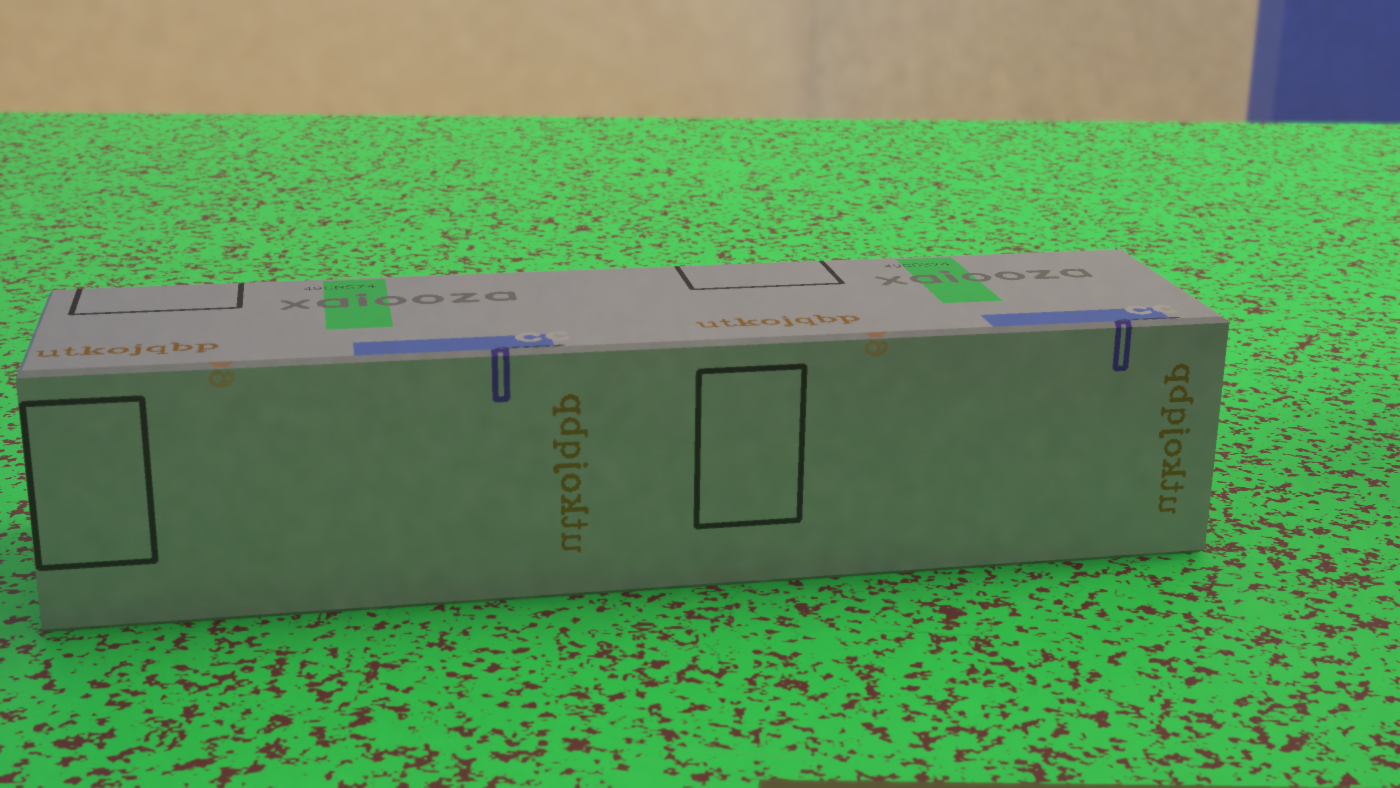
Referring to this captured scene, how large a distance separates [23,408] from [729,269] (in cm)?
11.3

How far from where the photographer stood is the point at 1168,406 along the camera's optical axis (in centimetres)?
30.5

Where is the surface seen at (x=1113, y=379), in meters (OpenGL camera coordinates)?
(0.063, 0.002, -0.302)

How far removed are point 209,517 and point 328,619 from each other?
2.3 cm

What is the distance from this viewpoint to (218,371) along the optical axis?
10.80 inches

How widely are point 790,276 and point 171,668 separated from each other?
0.115 metres

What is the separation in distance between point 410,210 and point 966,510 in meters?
0.255

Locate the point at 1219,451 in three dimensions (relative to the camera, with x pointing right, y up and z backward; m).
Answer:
(0.094, -0.010, -0.359)

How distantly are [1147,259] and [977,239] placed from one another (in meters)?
0.043

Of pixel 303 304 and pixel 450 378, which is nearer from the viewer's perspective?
pixel 450 378

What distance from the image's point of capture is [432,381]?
0.281 m

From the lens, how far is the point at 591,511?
292 millimetres

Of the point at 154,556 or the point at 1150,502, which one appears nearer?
the point at 154,556

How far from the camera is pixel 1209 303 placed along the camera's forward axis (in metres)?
0.450

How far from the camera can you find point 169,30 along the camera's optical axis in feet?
11.834

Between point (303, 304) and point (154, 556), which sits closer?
point (154, 556)

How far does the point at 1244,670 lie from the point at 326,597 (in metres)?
0.131

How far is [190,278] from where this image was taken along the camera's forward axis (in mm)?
456

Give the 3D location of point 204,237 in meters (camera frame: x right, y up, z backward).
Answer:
(-0.123, 0.039, -0.491)

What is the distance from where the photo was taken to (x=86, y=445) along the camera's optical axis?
0.899ft

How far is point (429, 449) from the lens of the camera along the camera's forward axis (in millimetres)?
284
